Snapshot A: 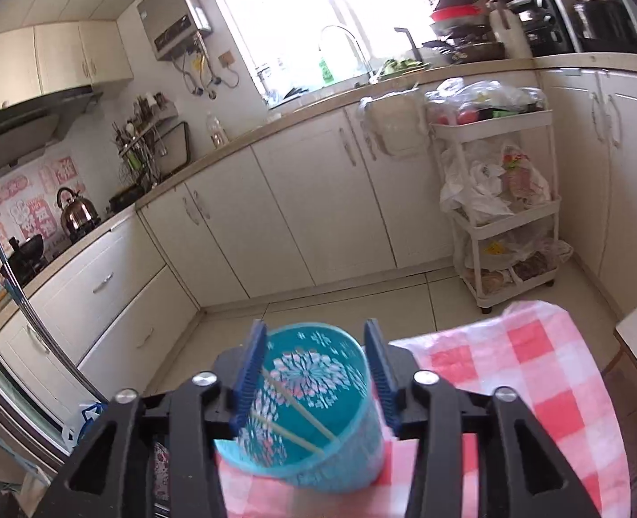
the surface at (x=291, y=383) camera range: 254mm.
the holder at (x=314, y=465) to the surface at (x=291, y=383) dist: 127mm.
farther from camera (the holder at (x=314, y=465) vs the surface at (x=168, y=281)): The surface at (x=168, y=281).
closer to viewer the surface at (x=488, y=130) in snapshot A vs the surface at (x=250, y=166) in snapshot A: The surface at (x=488, y=130) in snapshot A.
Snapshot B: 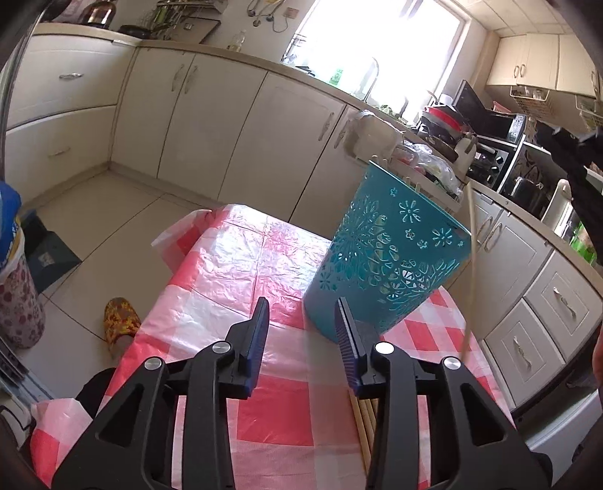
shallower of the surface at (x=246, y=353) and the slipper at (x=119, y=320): The surface at (x=246, y=353).
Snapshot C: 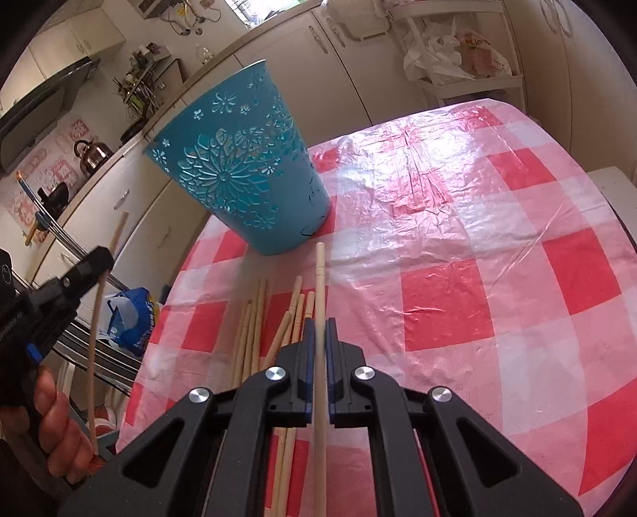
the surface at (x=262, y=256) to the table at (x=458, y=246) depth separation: 99mm.
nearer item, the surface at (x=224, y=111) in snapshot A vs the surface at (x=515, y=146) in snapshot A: The surface at (x=515, y=146) in snapshot A.
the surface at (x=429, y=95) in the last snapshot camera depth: 633mm.
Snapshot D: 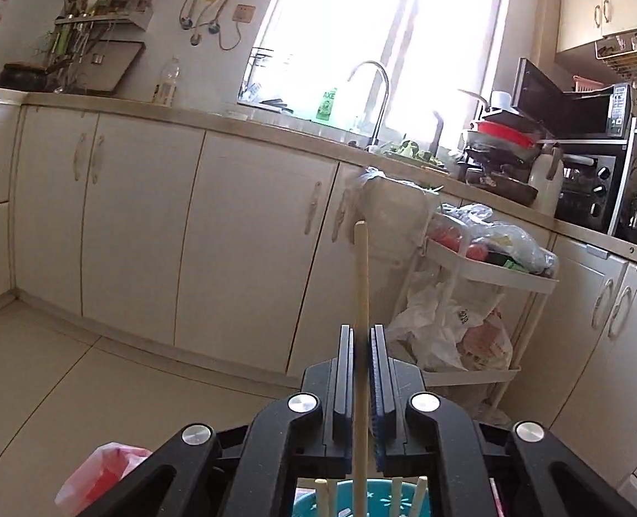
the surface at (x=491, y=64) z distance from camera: 1323mm.
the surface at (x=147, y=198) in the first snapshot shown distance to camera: 1149mm.
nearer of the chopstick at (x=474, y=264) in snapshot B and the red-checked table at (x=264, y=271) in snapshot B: The red-checked table.
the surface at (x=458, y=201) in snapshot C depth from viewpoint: 173mm.
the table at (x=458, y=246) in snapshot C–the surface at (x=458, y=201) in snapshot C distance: 48mm.
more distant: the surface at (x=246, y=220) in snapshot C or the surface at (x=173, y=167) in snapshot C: The surface at (x=246, y=220) in snapshot C.
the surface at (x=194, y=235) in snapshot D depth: 917mm.
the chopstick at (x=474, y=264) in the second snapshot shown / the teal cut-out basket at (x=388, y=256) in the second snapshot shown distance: 958mm.
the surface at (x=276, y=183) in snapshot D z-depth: 885mm.
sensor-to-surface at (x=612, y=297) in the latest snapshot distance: 648mm.
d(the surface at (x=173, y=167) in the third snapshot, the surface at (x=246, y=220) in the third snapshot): 78mm.
